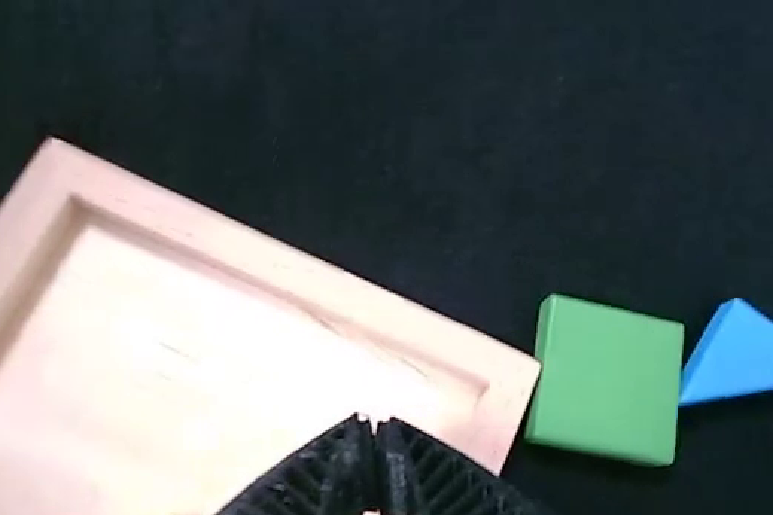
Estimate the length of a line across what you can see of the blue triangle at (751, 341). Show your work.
True size ~ 2.4 cm
Endpoints: (744, 299), (760, 392)
Size in the image = sqrt((760 - 744)**2 + (392 - 299)**2) = 94 px
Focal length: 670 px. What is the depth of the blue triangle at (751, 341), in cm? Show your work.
Distance from the camera = focal length * true size / size in the image = 670 * 2.4 / 94 = 17.1 cm
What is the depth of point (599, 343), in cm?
16.4
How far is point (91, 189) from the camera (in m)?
0.150
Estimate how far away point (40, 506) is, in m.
0.141
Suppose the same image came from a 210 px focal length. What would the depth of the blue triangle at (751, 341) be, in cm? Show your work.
Distance from the camera = focal length * true size / size in the image = 210 * 2.4 / 94 = 5.4 cm
